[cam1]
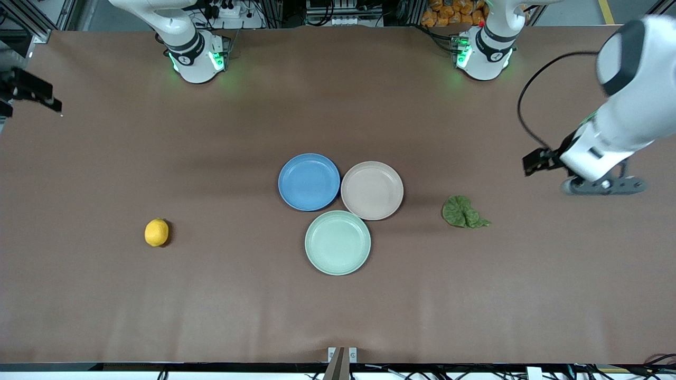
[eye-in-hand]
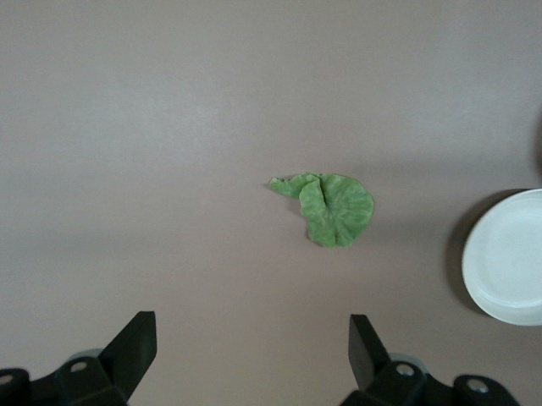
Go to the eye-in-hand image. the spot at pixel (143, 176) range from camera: 471 mm
